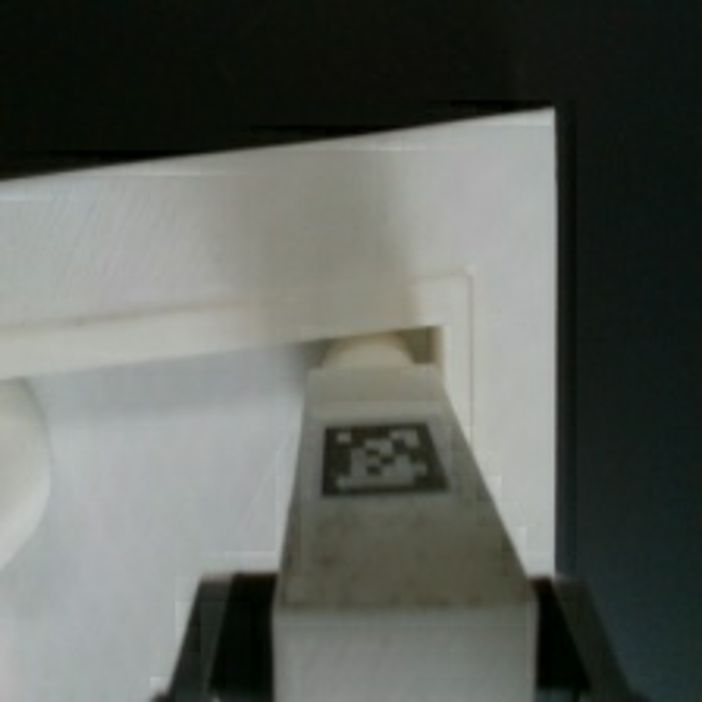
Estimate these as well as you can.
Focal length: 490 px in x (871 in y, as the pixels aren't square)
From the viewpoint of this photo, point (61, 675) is 16 centimetres away.
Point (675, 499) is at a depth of 16 centimetres.
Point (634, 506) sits 16 centimetres from the camera.
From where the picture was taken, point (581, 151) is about 14 centimetres away.
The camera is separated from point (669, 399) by 15 centimetres.
